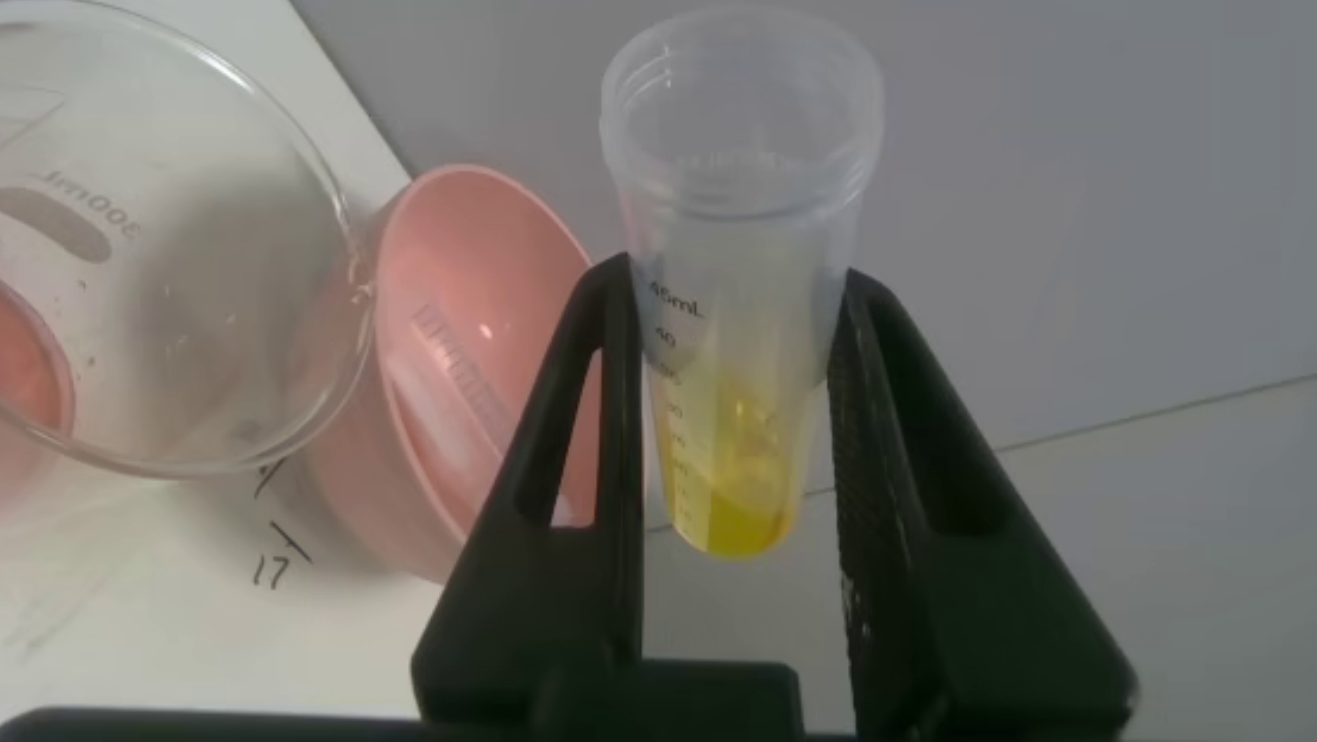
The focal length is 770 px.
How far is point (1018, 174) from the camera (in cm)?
31.8
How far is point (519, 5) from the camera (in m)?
0.30
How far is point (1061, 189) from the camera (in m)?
0.32
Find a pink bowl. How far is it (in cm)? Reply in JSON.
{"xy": [479, 255], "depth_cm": 29.8}
